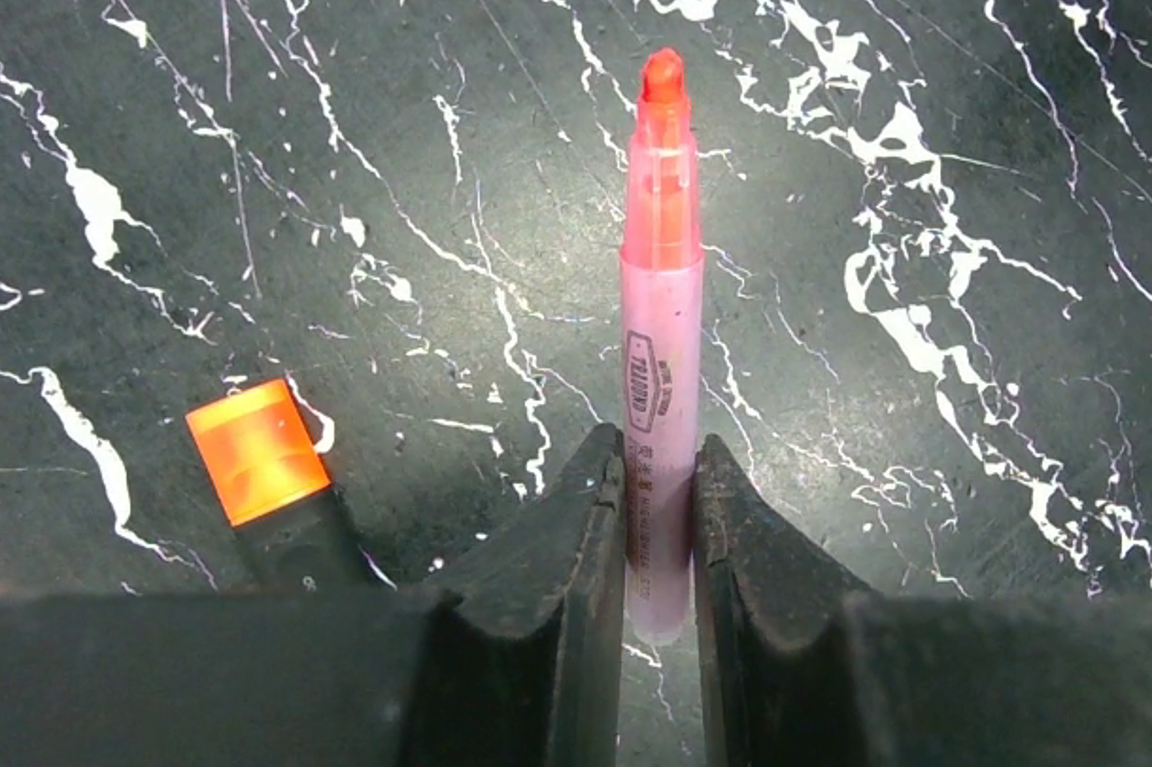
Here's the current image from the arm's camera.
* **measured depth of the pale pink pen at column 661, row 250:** 10.2 centimetres.
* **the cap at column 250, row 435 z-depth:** 21.8 centimetres.
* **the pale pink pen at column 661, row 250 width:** 1.0 centimetres.
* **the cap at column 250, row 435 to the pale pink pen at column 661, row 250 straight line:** 16.6 centimetres.
